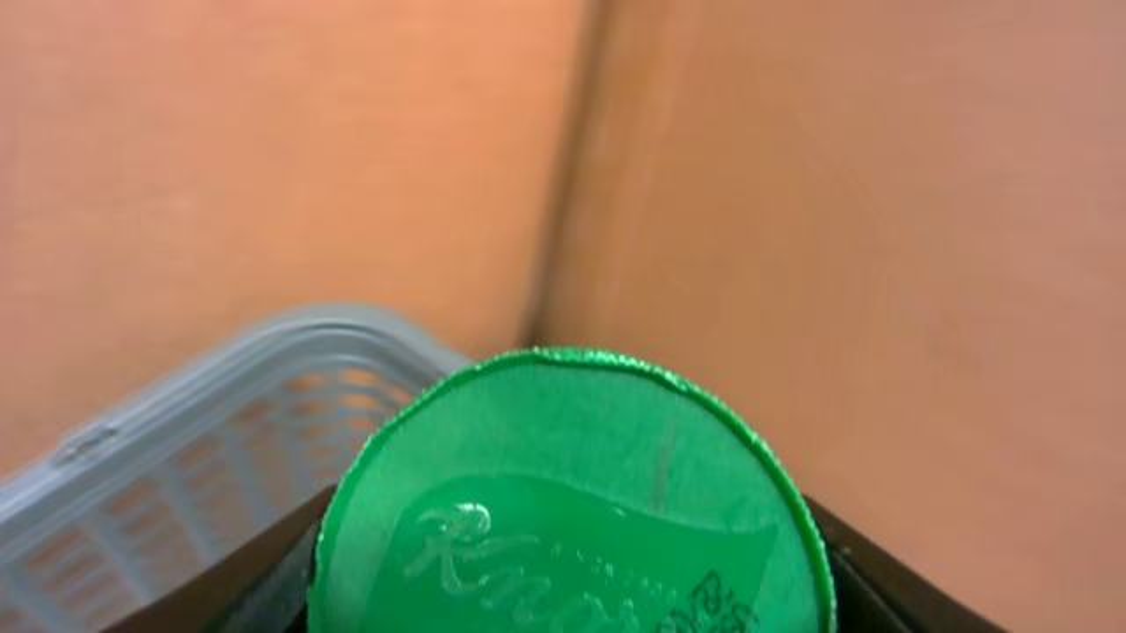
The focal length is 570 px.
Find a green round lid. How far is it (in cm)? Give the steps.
Location: (565, 502)
Edge pixels: (340, 490), (796, 490)
Span in the image = 796 - 340 = 456 px
Physical span: about 6.0 cm
Depth = focal length * physical span / span in the image = 570 * 6.0 / 456 = 7.5 cm
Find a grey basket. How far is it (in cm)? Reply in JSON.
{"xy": [197, 465], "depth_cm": 32.1}
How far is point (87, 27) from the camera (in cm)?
27.4
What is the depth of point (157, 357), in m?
0.384
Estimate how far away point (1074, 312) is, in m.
0.395
